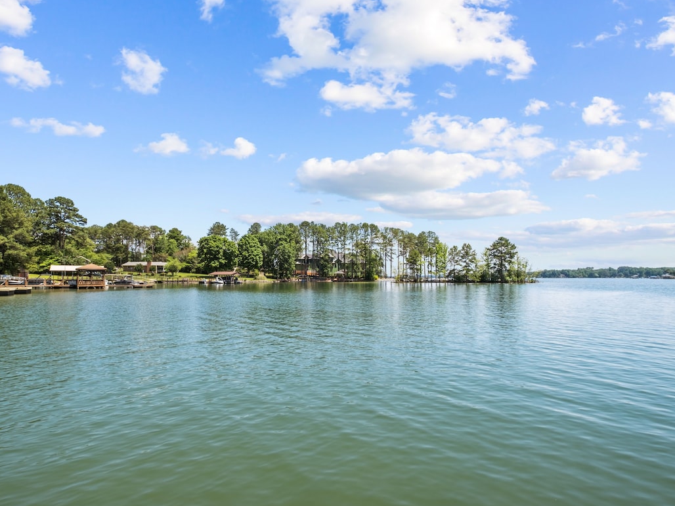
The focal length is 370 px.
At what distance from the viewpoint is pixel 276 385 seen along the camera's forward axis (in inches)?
570

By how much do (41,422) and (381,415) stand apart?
1015 cm

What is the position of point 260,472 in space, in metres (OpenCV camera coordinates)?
(-1.71, 4.84, 8.07)

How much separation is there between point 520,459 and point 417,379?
6706mm

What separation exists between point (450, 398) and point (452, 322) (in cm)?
2107

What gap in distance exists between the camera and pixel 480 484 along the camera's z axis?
25.8 ft

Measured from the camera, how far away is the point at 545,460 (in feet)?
29.4

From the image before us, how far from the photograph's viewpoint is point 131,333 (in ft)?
84.5

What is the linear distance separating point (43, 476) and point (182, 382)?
22.6ft

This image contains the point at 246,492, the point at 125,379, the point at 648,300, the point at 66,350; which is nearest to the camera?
the point at 246,492

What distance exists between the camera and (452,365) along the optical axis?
58.7ft

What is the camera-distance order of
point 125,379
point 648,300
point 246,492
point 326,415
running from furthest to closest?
point 648,300 → point 125,379 → point 326,415 → point 246,492

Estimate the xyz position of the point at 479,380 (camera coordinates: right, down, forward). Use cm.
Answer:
(571, 521, 1552)

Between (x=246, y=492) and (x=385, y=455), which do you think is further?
(x=385, y=455)

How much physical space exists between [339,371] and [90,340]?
16.8m

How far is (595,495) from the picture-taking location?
7.59 metres

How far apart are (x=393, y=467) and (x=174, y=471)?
15.9 ft

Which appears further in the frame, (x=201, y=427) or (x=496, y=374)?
(x=496, y=374)

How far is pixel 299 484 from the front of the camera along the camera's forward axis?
25.0 feet

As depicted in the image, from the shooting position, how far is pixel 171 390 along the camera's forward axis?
13.6m

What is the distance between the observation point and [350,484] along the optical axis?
7709 mm

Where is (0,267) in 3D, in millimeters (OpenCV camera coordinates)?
(-65273, 2896, 68436)
